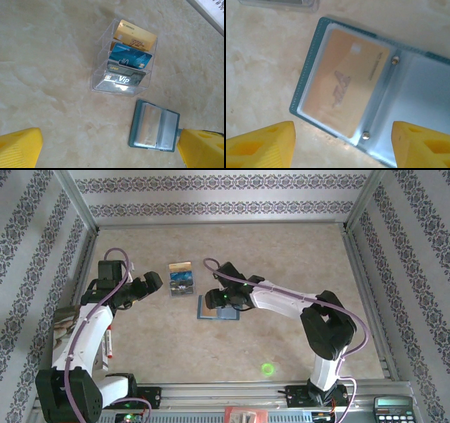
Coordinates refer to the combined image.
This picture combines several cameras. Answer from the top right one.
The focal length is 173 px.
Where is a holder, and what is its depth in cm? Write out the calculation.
Position in the image: (391, 89)
Edge pixels: (373, 157), (412, 47)
Size in the image = sqrt((412 - 373)**2 + (157 - 47)**2) = 117 px
Real size ~ 10.0 cm
Depth = focal length * real size / size in the image = 173 * 10.0 / 117 = 14.8 cm
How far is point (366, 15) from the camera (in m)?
0.160
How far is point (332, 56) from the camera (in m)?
0.159
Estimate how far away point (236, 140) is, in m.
0.069
